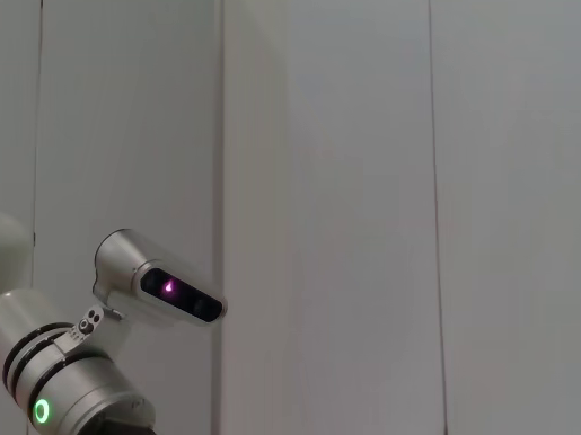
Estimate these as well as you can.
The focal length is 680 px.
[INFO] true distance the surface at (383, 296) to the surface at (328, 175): 210 millimetres
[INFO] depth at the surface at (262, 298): 1178 millimetres
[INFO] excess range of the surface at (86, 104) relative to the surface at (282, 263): 307 millimetres
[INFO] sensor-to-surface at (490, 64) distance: 630 millimetres
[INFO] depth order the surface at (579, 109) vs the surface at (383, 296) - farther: The surface at (383, 296)
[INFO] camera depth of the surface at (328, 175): 933 millimetres
